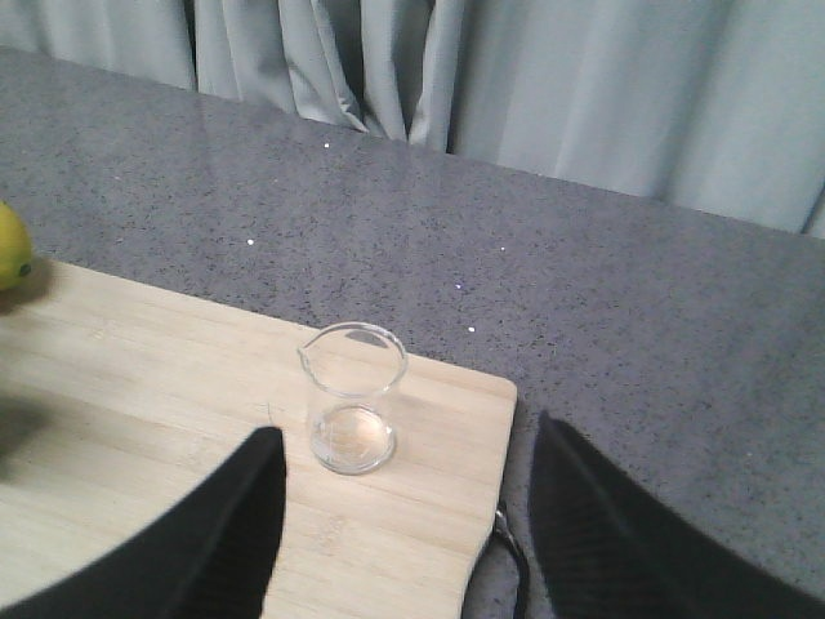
Relative to the gripper, how far over to the left or right is the lemon at (16, 244)? Tell me briefly. Looks like 8.9 inches to the left.
how far is the lemon at (16, 244) in front of gripper along the direction its pointing
Tell me briefly. Roughly 10.1 inches.
